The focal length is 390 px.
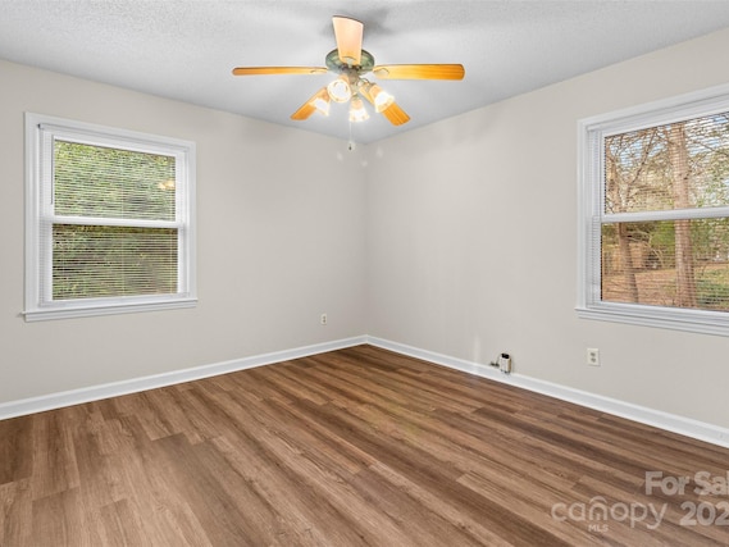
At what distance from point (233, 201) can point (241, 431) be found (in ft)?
7.30

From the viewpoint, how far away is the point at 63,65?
2.85 meters

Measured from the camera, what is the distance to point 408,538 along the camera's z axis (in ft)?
5.32

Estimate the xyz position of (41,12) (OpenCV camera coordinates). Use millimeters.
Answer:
(-1846, -1496, 2235)

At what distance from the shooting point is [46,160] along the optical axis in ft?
9.69

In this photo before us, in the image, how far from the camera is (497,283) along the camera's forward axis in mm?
3583

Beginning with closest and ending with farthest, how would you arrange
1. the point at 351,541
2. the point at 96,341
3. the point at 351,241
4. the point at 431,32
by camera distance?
the point at 351,541, the point at 431,32, the point at 96,341, the point at 351,241

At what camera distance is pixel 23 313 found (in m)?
2.87

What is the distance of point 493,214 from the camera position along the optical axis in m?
3.58

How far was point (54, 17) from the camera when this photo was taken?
228 cm

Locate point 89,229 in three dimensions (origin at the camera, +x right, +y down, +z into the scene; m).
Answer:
(-2.22, -0.35, 3.15)

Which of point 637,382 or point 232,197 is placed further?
point 232,197

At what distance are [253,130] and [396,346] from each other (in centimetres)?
285

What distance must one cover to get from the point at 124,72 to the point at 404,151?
2.70 meters

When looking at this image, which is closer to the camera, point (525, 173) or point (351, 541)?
point (351, 541)

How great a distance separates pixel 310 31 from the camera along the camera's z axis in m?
2.38

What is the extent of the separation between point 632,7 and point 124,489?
3748mm

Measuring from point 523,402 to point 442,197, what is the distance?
210 cm

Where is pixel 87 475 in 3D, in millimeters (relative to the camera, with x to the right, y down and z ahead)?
(-1477, 1081, 2086)

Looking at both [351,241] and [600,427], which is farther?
[351,241]

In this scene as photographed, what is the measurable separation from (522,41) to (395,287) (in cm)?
277

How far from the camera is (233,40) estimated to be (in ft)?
8.20

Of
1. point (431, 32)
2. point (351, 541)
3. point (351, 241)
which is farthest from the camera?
point (351, 241)
